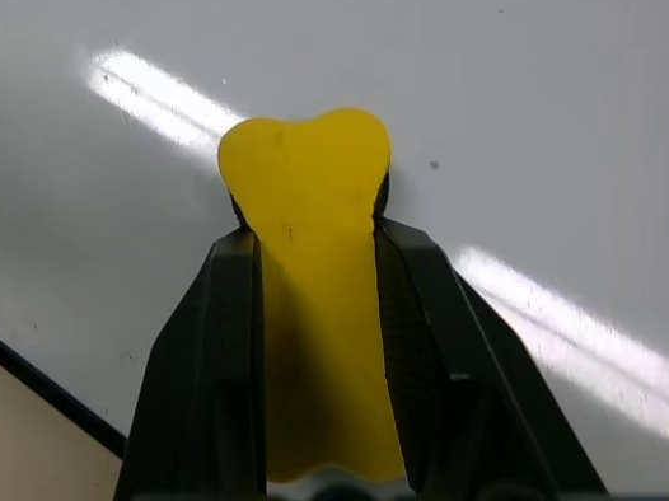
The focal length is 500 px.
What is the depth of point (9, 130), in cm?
13.0
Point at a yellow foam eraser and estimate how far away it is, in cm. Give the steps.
Location: (304, 179)
Opposite edges: (302, 121), (318, 466)
Size in the image = sqrt((318 - 302)^2 + (466 - 121)^2) = 345 px
Real size ≈ 6.5 cm
Depth = focal length * real size / size in the image = 500 * 6.5 / 345 = 9.4 cm
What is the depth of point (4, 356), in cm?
11.4
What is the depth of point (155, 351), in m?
0.068
